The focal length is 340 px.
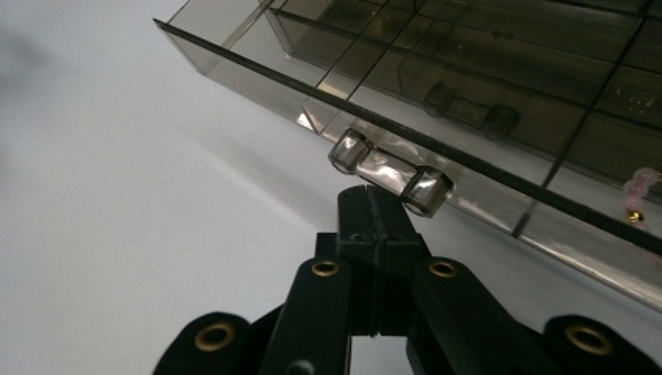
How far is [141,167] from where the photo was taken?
20.5cm

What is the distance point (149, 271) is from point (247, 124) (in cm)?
9.3

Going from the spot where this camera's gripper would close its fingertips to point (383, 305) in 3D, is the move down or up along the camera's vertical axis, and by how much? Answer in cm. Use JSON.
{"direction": "down", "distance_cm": 1.9}

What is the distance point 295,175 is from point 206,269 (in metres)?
0.062

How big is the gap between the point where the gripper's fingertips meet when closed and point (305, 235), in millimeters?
48

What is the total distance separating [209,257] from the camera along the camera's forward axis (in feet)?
0.537

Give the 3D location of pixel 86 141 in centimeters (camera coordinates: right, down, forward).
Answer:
(-16.9, -3.2, 23.4)

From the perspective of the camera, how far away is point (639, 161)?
0.095 m

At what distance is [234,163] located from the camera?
0.183 m

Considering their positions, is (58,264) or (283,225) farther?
(58,264)

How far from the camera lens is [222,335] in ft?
0.180

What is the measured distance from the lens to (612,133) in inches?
3.82

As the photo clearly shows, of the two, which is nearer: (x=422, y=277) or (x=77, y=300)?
(x=422, y=277)

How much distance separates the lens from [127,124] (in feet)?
0.745

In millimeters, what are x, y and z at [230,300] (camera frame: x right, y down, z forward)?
(-45, 51, 151)

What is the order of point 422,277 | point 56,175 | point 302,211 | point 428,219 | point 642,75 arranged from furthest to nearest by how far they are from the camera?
1. point 56,175
2. point 302,211
3. point 428,219
4. point 642,75
5. point 422,277

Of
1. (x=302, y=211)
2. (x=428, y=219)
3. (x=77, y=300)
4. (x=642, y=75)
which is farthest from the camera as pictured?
(x=77, y=300)

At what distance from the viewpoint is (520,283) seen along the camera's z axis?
4.66 inches

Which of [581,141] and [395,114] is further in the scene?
[395,114]

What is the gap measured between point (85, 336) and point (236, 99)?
148 mm

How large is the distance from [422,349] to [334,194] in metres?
0.096

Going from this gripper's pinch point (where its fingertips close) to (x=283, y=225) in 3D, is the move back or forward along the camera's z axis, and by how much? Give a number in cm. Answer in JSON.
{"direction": "forward", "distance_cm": 4.5}

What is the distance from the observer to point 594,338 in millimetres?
53

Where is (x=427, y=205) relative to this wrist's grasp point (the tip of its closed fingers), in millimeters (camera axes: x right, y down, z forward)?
(13, -2, -35)

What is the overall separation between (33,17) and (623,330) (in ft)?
1.701

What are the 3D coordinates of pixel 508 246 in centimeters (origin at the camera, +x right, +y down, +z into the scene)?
(6.5, 2.2, 12.4)

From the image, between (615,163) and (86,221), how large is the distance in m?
0.252
